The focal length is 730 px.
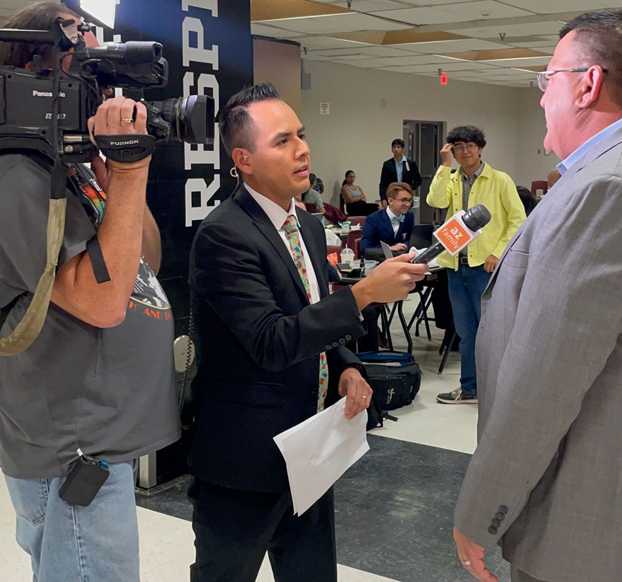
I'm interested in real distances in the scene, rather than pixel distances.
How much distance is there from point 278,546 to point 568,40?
1224 millimetres

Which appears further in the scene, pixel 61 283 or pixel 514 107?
pixel 514 107

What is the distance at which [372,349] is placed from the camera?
501 centimetres

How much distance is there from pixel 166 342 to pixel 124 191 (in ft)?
1.07

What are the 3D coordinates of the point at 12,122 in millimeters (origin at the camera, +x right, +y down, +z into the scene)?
(-468, -265, 1152)

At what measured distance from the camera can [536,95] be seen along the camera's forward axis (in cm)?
1850

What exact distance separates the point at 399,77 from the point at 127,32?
40.4ft

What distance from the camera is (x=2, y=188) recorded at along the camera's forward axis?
44.8 inches

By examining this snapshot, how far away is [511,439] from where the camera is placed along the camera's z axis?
108 centimetres

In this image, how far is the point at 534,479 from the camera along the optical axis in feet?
3.55

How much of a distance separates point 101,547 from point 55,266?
51 centimetres

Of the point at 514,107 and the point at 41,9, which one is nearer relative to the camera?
the point at 41,9

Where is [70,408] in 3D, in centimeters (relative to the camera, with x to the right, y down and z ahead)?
(-41, 20, 125)

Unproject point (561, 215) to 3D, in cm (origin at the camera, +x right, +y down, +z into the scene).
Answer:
(35, -10, 103)

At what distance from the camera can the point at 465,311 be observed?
454 cm

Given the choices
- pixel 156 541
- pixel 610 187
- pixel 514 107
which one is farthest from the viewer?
pixel 514 107

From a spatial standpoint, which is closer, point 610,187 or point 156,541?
point 610,187

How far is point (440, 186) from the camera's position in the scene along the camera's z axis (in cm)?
467

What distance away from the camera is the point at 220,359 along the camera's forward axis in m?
1.56

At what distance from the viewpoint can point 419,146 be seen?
15.6 metres

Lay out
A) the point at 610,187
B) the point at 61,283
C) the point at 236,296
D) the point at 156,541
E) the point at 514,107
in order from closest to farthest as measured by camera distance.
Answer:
the point at 610,187 < the point at 61,283 < the point at 236,296 < the point at 156,541 < the point at 514,107

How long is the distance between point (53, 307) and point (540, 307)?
0.78 meters

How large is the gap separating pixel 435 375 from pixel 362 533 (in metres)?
2.49
